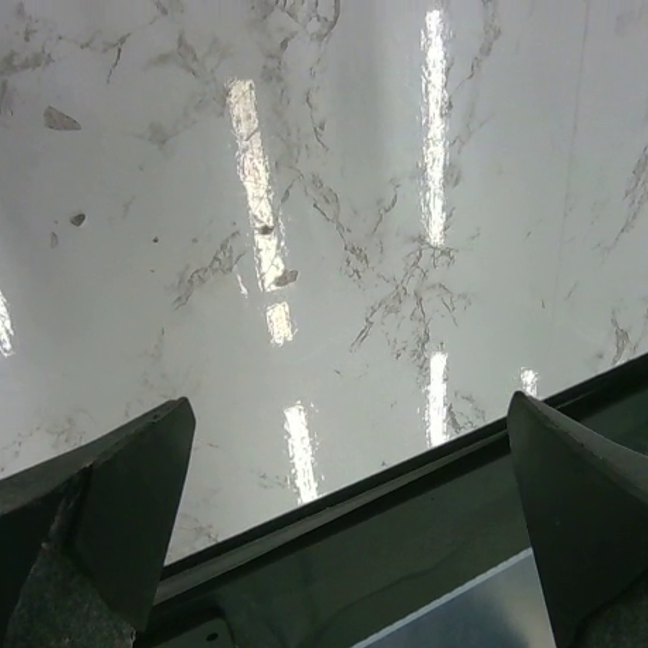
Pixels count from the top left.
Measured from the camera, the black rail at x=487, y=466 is 15 in away.
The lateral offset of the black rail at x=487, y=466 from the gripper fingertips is 4 in right.
